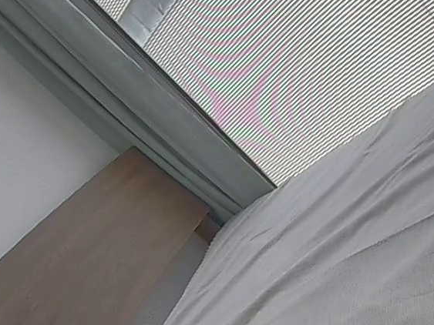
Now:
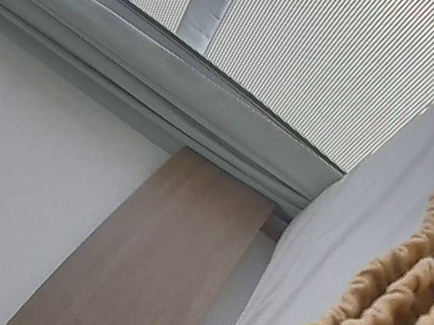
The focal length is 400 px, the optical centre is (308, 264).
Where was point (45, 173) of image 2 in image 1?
out of view
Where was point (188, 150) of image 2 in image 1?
[134, 150]
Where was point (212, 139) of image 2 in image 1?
[157, 141]
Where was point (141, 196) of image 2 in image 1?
[88, 187]
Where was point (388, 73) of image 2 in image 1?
[320, 100]
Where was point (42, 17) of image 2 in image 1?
[9, 5]
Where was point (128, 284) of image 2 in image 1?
[74, 267]
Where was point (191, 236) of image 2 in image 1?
[132, 228]
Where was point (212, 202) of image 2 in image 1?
[152, 198]
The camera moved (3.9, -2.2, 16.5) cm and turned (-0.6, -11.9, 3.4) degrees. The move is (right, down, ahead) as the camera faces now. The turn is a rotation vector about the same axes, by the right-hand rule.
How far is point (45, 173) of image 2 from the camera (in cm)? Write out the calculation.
In image 1: out of view, so can't triangulate
Depth: about 109.4 cm
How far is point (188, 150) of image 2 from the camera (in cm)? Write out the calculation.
In image 1: (134, 150)
Lens distortion: too large to triangulate
Depth: about 133.7 cm
